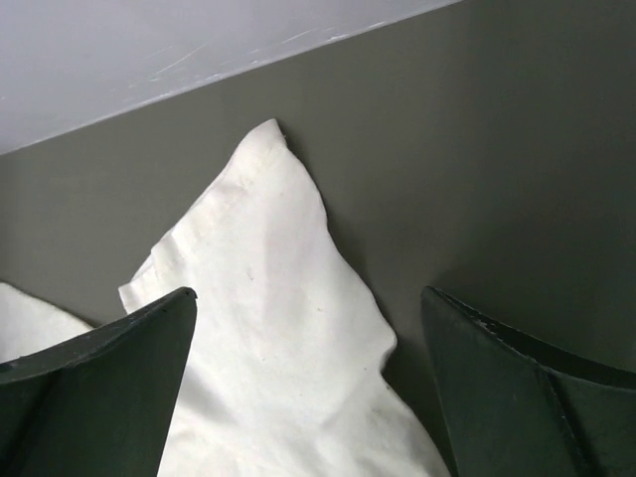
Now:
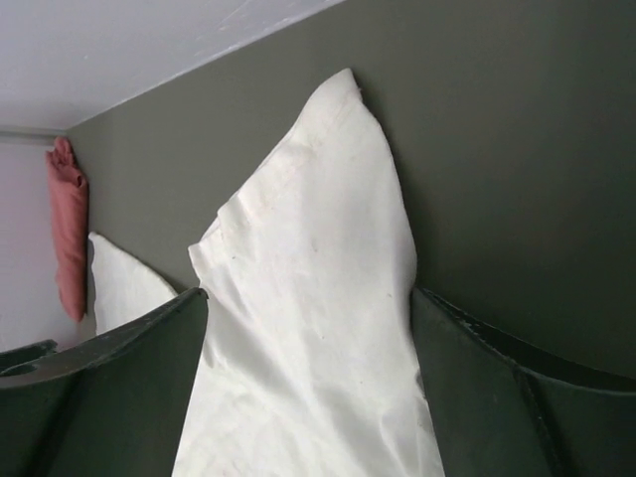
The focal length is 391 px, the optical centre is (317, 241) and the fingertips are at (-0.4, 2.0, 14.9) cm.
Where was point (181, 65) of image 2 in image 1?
[108, 108]
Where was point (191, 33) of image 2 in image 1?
[123, 81]
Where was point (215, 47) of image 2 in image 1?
[145, 95]
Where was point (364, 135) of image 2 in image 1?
[290, 175]
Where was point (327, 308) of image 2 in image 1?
[265, 331]
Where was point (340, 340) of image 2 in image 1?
[279, 359]
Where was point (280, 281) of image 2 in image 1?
[218, 312]
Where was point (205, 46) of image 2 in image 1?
[135, 93]
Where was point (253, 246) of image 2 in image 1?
[189, 282]
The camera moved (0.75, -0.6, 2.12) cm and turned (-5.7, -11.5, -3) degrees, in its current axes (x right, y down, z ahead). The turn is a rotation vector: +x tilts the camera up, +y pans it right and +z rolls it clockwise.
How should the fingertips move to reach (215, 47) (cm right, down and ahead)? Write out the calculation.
Match in image 1: (145, 95)
Lens distortion: small
Corrected for the turn = (145, 95) rotated by (5.7, 11.5, 3) degrees = (235, 53)
Shift in x = 235 − 215 = 20 px
Pixels from centre = 235 − 317 = -82 px
Depth = (focal length × move right − pixels from centre × move ahead) / shift = (391 × 0.75 − (-82) × 2.12) / 20 = (293.25 − (-173.84)) / 20 = 467.09 / 20 = 23.4 cm
Right of the camera ≈ -6.2 cm
Down from the camera ≈ -11.8 cm
From the fingertips = (right, down, depth) − fingertips = (-6.2, -11.8, 23.4) − (-0.4, 2.0, 14.9) = (-5.8, -13.8, 8.5) cm
Would the fingertips close on that exact spot? no
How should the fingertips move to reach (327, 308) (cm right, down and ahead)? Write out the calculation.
Match in image 1: (265, 331)
Lens distortion: small
Corrected for the turn = (265, 331) rotated by (5.7, 11.5, 3) degrees = (341, 289)
Shift in y = 289 − 308 = -19 px
Pixels from centre = 289 − 241 = 48 px
Depth = (focal length × move down − pixels from centre × move ahead) / shift = (391 × (-0.6) − 48 × 2.12) / (-19) = (-234.6 − 101.76) / (-19) = -336.36 / (-19) = 17.7 cm
Right of the camera = (x − centre x) × depth / focal length = (327 − 317) × 17.7 / 391 = 0.5 cm
Down from the camera = (y − centre y) × depth / focal length = (308 − 241) × 17.7 / 391 = 3.0 cm
From the fingertips = (right, down, depth) − fingertips = (0.5, 3.0, 17.7) − (-0.4, 2.0, 14.9) = (0.9, 1.0, 2.8) cm
Would the fingertips close on that exact spot? no
